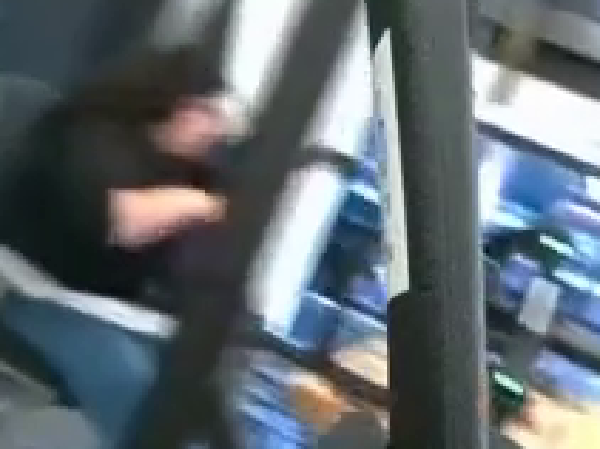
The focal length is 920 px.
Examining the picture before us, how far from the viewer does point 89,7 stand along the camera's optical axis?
3.214 m

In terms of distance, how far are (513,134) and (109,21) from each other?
1532 millimetres

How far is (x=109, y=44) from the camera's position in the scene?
337.1cm

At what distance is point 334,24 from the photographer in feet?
1.794

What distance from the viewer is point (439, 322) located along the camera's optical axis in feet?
0.265

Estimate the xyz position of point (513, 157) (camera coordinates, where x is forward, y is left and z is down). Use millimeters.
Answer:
(3513, -811, -249)

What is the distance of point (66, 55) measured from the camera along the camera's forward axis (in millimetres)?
3195

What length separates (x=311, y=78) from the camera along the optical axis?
1.812ft

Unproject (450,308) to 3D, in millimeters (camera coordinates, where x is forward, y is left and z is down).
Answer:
(81, -13, 7)

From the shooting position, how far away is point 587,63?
352.6cm

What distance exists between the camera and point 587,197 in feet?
11.389

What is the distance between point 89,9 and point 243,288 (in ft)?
9.298

